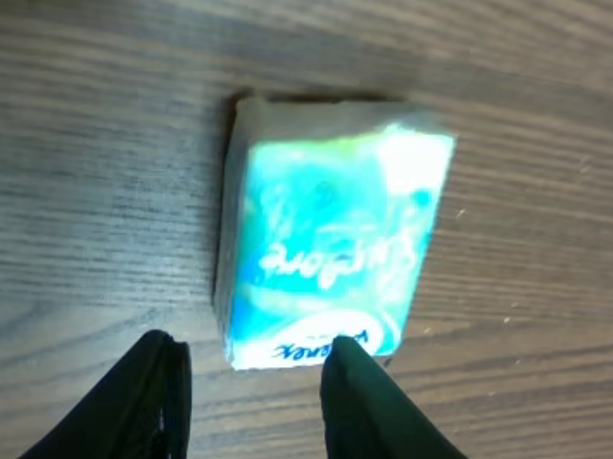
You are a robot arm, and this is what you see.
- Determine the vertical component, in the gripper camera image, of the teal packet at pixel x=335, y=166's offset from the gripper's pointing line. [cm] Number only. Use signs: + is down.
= -1.4
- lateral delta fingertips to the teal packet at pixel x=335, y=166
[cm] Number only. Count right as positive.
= +2.0
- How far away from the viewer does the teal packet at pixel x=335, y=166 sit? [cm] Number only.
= 13.0
